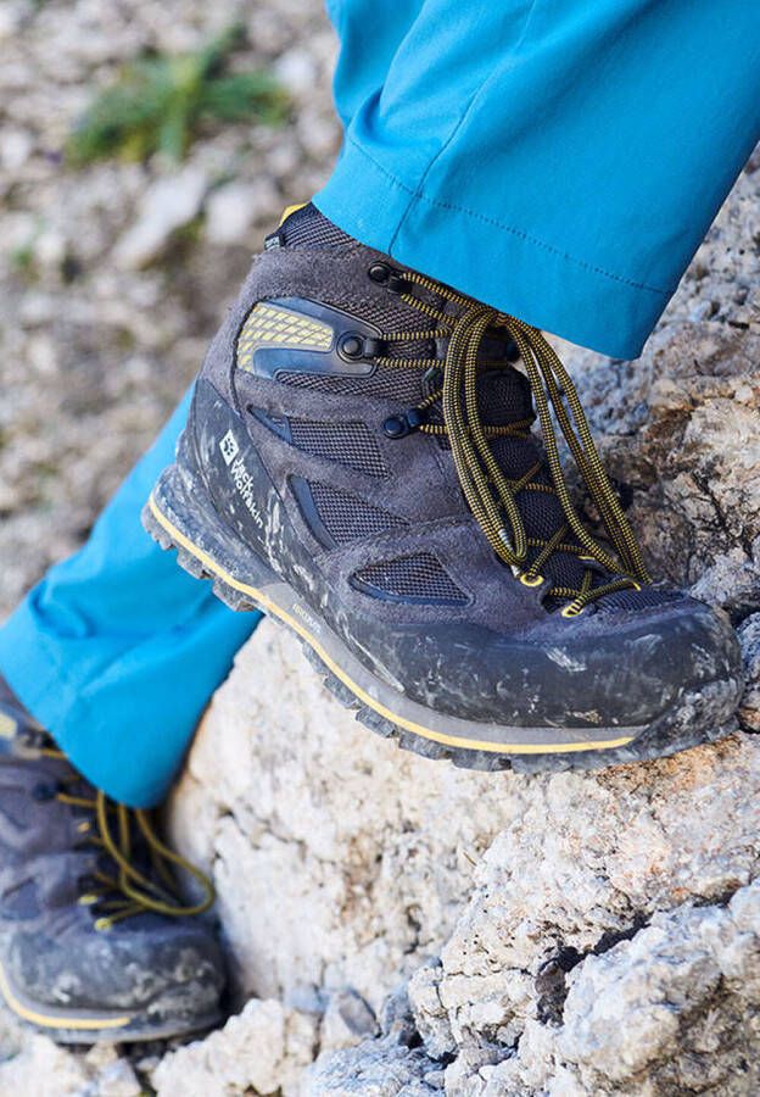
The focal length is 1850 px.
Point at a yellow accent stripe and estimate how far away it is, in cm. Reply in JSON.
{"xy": [348, 681], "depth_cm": 88.6}
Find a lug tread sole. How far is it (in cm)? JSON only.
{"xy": [450, 753], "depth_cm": 84.7}
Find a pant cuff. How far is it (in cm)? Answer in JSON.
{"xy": [490, 260], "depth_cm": 84.0}
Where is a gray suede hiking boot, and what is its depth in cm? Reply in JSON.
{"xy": [431, 518], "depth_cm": 88.8}
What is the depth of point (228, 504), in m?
0.950
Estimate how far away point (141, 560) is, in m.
1.130
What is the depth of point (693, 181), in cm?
82.0
